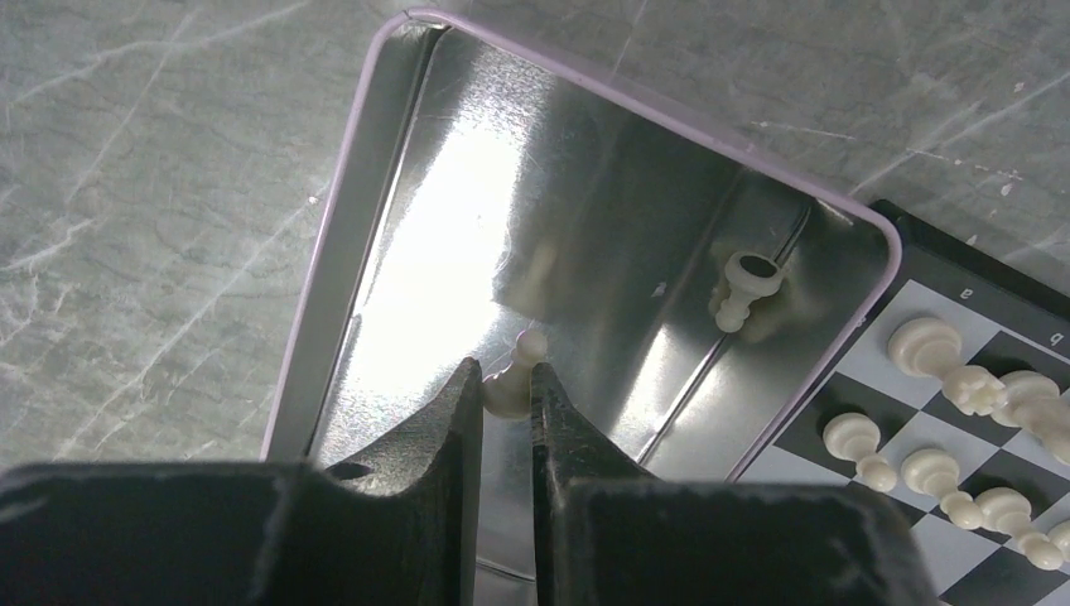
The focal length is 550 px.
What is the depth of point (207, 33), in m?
0.146
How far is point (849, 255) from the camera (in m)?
0.136
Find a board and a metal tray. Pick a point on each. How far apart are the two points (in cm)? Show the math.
Board: at (953, 284), depth ≈ 14.7 cm
Metal tray: at (548, 202), depth ≈ 15.8 cm
Gap in the image plane ≈ 11.3 cm
Depth gap = 15.8 - 14.7 = 1.1 cm
Total distance = √(gap in the image plane² + depth gap²) = √(11.3² + 1.1²) = 11.4 cm
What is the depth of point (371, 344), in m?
0.184
